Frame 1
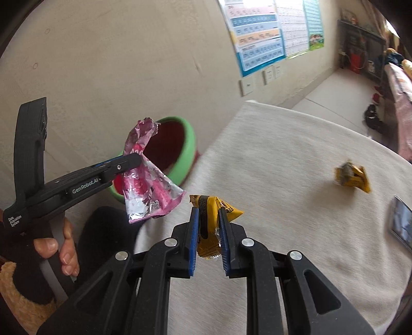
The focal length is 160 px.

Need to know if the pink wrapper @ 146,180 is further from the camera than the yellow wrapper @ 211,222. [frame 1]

Yes

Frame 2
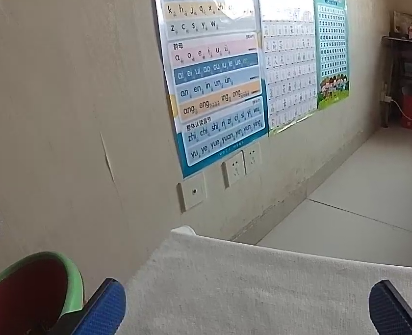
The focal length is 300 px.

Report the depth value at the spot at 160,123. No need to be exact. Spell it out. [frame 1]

Forty-two centimetres

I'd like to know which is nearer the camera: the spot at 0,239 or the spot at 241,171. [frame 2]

The spot at 0,239

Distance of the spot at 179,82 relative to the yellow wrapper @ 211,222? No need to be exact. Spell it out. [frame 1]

Fifty-two centimetres

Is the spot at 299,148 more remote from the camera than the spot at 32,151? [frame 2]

Yes

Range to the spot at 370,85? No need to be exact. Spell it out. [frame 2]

One hundred seventy-seven centimetres

